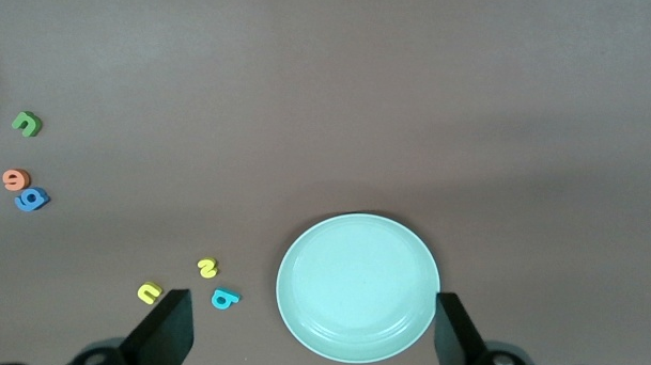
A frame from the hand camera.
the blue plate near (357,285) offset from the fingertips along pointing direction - 0.340 m
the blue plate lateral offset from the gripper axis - Right: 0.030 m
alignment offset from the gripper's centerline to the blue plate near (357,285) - Right: 0.030 m, then down: 0.149 m
